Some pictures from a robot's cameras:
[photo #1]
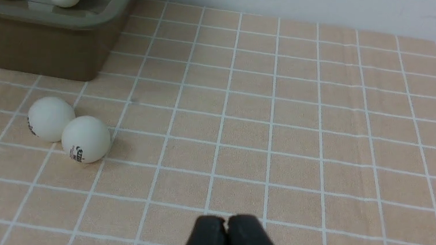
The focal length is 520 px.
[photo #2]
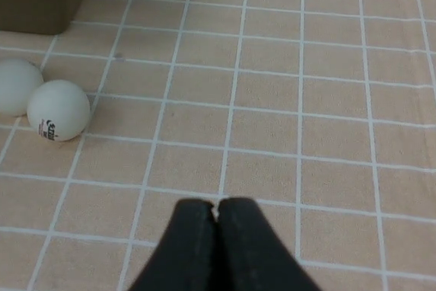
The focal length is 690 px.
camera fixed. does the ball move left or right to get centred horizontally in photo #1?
right
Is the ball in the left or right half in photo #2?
left
